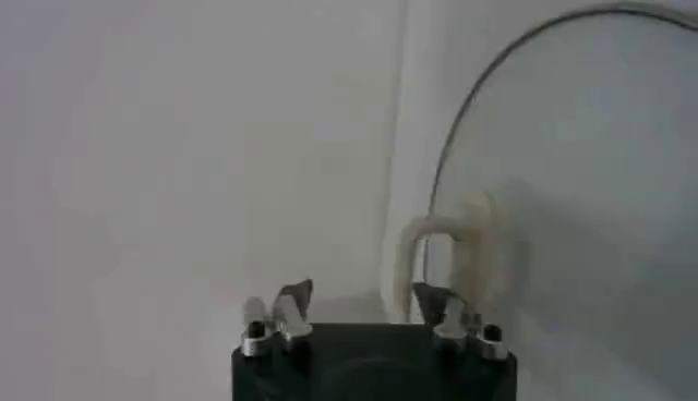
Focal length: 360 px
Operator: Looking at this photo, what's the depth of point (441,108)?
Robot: 342 mm
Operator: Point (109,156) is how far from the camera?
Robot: 528 mm
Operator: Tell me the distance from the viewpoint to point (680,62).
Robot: 117 mm
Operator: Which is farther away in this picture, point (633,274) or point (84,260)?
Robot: point (84,260)
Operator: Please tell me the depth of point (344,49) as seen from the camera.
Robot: 508 mm
